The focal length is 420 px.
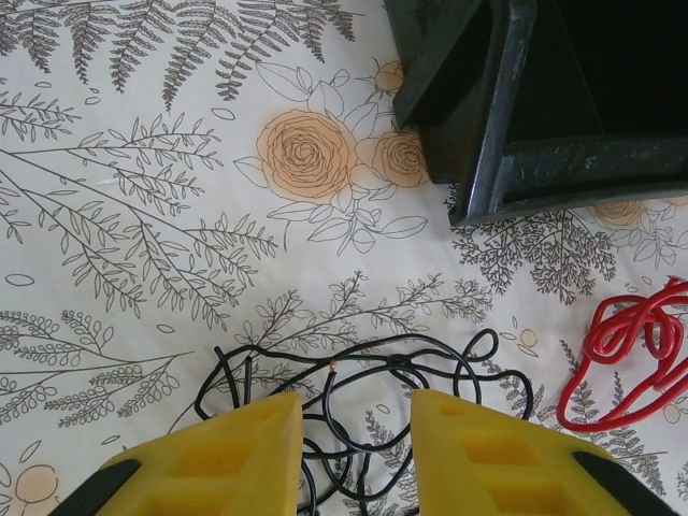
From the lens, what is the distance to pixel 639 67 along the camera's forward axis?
18.7cm

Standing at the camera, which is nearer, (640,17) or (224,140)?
(224,140)

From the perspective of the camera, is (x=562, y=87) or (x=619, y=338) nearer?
(x=619, y=338)

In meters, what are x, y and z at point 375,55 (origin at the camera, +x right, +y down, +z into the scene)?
(0.013, -0.092, 0.188)

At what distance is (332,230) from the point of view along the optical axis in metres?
0.162

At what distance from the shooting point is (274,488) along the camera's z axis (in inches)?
2.63

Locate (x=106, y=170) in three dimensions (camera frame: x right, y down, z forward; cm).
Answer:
(-8.6, -3.1, 14.7)

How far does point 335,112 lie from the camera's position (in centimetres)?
17.5

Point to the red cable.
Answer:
(621, 353)

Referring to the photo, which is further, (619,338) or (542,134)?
(542,134)

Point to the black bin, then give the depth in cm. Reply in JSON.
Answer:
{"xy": [538, 97], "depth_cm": 20.2}

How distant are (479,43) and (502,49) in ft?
0.071

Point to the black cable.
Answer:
[328,399]

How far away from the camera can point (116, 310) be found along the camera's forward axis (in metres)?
0.137

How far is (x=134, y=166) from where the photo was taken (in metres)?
0.150

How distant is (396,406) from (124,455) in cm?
10.2

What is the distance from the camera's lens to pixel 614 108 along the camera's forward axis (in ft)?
0.660

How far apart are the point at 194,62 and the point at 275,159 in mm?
52

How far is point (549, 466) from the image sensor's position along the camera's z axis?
0.060 metres

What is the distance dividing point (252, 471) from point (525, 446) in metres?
0.044
